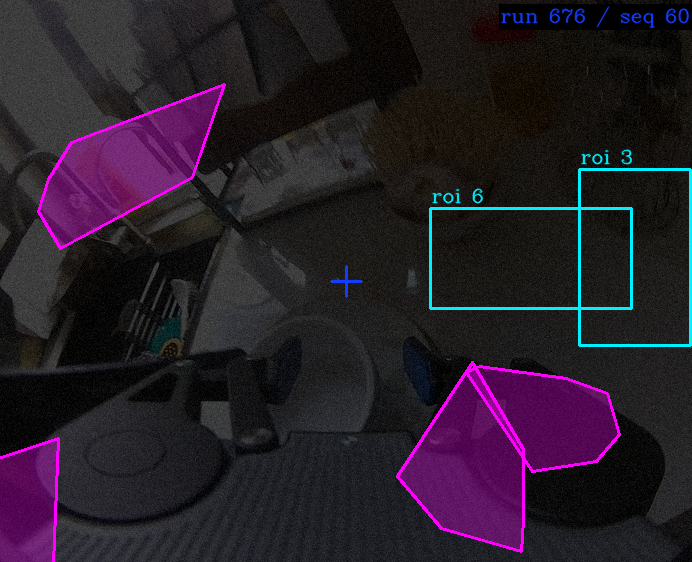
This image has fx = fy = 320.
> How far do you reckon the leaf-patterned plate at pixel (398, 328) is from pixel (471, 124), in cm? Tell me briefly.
Approximately 21.7 centimeters.
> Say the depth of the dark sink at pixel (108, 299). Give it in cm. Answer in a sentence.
Its depth is about 82.5 centimeters.
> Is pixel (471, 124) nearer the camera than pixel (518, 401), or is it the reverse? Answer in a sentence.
I'd say pixel (518, 401).
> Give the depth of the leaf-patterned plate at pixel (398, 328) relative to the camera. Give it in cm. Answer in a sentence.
It's roughly 25.3 centimeters from the lens.
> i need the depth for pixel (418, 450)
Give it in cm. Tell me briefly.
5.2 centimeters from the camera.
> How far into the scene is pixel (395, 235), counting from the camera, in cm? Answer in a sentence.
Its depth is about 37.7 centimeters.
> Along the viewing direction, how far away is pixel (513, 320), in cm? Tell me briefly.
Maybe 26.0 centimeters.
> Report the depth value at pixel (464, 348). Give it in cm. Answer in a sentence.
That's 26.5 centimeters.
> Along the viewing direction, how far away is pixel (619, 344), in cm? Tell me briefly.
Somewhere near 19.8 centimeters.
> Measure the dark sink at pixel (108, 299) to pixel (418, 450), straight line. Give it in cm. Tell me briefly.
Roughly 112.3 centimeters in a straight line.
